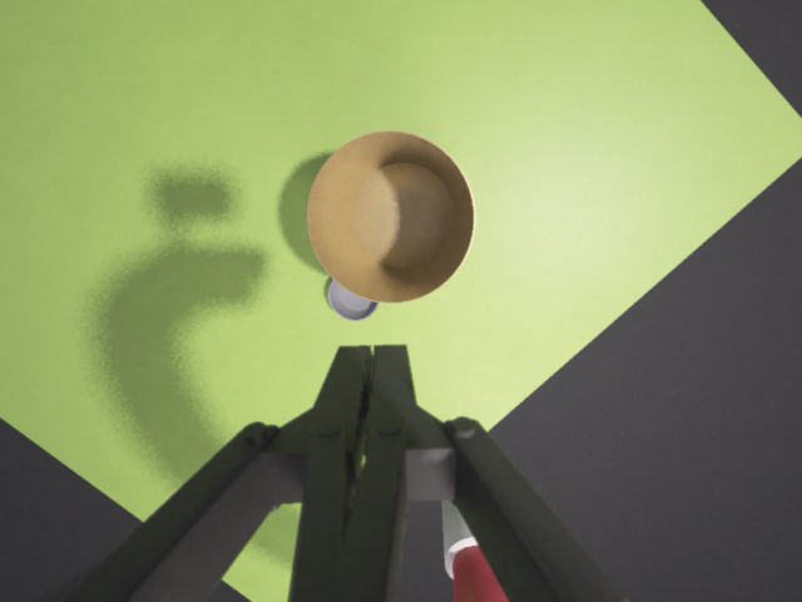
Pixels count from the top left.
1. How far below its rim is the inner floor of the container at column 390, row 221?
14.8 centimeters
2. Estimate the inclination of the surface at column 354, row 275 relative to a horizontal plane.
89°
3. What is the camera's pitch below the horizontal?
76°
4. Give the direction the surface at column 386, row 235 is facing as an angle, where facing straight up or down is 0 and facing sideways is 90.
0°
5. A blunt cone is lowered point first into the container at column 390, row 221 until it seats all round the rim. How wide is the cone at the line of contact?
12.4 centimeters
